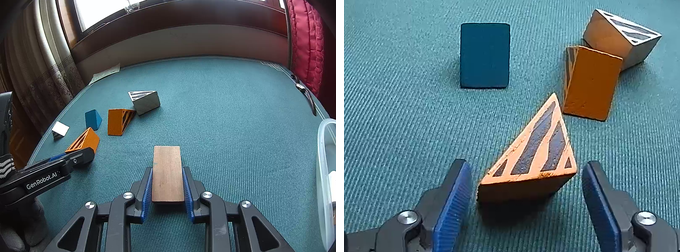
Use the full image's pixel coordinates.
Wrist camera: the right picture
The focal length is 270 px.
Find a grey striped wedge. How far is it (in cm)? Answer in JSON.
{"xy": [621, 37], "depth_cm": 17.5}
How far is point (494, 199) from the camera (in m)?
0.117
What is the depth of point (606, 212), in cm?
8.0
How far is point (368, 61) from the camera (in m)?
0.155
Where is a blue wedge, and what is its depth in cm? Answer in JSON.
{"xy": [485, 55], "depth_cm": 15.7}
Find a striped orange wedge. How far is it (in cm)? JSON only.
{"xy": [531, 155], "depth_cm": 10.9}
